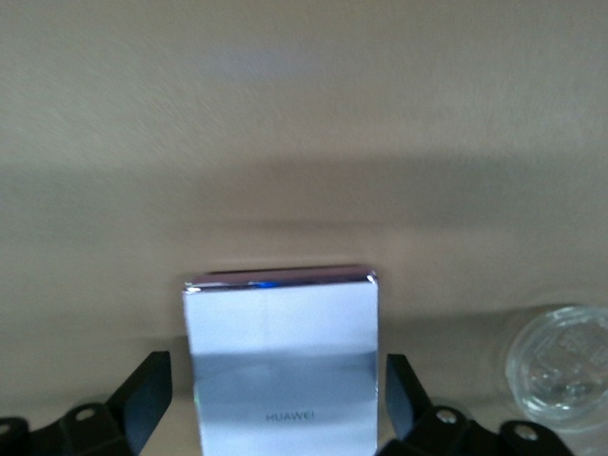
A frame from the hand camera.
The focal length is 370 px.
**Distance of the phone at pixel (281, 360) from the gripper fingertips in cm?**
1.2

